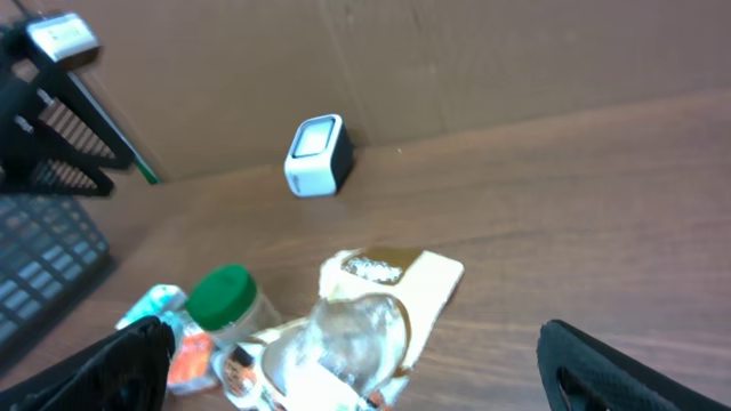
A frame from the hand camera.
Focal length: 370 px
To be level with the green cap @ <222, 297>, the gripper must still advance 208 mm.
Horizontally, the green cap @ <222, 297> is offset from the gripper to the left.
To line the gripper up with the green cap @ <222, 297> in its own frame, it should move 134 mm left and 154 mm down.
